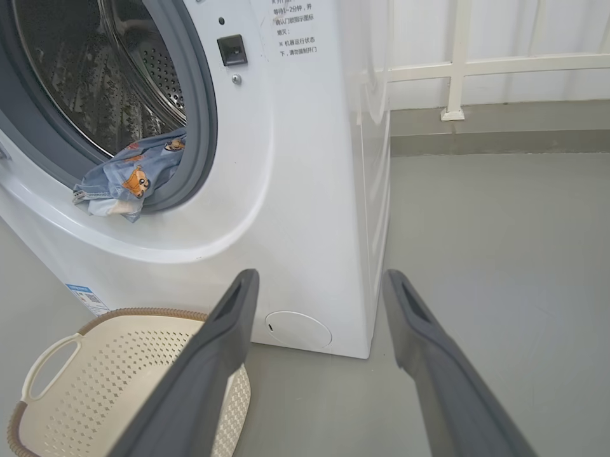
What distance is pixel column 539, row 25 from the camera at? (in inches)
29.7 in
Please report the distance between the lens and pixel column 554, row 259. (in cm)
54.9 cm
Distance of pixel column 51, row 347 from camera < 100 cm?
yes
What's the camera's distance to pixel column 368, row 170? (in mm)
340 mm
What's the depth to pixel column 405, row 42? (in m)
0.855 m
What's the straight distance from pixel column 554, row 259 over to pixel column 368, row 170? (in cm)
45.3 cm
